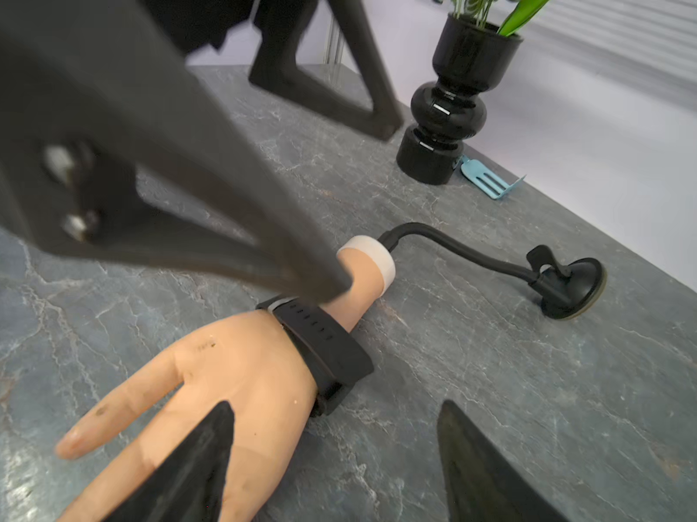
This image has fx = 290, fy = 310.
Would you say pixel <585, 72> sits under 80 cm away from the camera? yes
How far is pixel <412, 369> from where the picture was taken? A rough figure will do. approximately 24 cm
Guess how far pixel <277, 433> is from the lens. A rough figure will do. approximately 14 cm
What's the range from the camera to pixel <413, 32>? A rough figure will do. approximately 59 cm
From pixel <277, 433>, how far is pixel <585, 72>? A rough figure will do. approximately 59 cm
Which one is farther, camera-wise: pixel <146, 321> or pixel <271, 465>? pixel <146, 321>
